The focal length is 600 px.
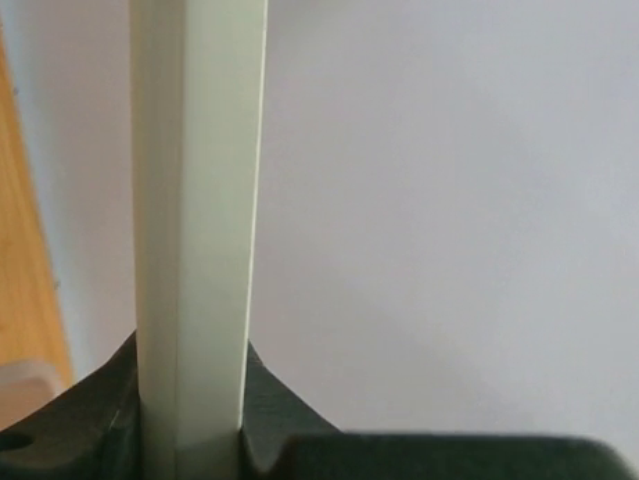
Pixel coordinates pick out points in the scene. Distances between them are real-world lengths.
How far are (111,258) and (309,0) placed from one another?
343 mm

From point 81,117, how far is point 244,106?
0.617 metres

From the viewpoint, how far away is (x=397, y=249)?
0.600 meters

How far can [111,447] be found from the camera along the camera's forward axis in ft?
0.219

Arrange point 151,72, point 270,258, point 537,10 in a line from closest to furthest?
1. point 151,72
2. point 537,10
3. point 270,258

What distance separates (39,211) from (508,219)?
1.610 ft

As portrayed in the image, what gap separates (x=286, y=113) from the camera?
1.967ft

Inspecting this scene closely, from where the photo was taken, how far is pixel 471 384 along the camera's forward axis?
606 mm

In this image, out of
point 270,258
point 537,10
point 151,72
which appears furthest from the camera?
point 270,258

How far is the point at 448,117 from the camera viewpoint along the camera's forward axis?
578mm

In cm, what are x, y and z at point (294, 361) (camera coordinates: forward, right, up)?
(63.1, -2.8, -12.8)

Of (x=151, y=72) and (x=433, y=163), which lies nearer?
(x=151, y=72)

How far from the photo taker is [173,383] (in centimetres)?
8.7

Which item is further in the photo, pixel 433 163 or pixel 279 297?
pixel 279 297

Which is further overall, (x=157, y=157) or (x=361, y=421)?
(x=361, y=421)

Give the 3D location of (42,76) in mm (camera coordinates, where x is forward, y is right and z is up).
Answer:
(630, -310, 184)

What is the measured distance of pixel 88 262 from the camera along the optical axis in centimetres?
65.4

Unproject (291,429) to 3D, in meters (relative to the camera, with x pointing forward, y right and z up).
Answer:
(0.079, -0.004, -0.025)

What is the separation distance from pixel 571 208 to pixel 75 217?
0.503m

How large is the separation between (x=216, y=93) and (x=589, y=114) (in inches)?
21.51

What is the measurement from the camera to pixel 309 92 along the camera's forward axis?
59.4 cm

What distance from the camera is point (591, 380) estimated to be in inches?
23.19

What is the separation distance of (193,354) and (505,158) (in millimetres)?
529
